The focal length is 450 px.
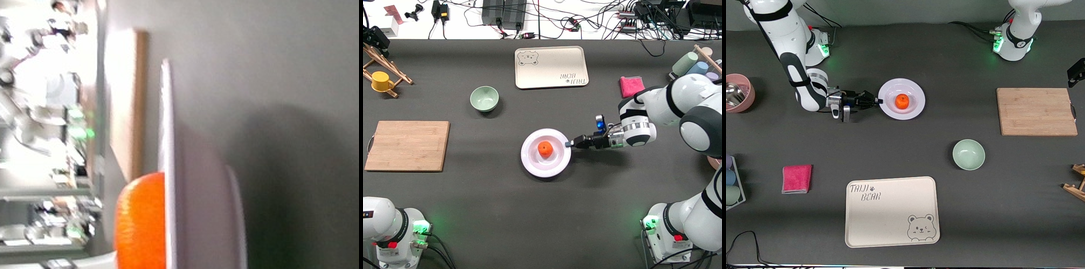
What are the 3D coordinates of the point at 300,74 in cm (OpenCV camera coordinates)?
(5.8, -2.9, 21.8)

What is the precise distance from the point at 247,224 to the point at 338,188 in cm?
10.1

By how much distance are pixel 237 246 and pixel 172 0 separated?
1.211 ft

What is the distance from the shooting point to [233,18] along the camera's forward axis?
1.016 ft

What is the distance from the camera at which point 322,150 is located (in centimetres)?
19.7

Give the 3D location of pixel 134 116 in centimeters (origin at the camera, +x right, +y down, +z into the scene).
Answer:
(-6.8, -2.7, 68.5)

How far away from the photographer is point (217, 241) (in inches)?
6.78

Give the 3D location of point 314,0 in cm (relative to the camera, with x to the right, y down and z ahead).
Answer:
(6.2, -6.1, 20.7)

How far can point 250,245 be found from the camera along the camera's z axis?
26.8 centimetres

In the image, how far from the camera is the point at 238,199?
0.628ft

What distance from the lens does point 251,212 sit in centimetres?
27.0

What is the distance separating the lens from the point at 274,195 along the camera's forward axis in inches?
9.46

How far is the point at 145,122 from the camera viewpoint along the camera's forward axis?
65.0 cm

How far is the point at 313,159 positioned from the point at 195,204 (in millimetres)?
63

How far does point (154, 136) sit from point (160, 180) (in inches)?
13.92

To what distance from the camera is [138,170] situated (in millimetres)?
688
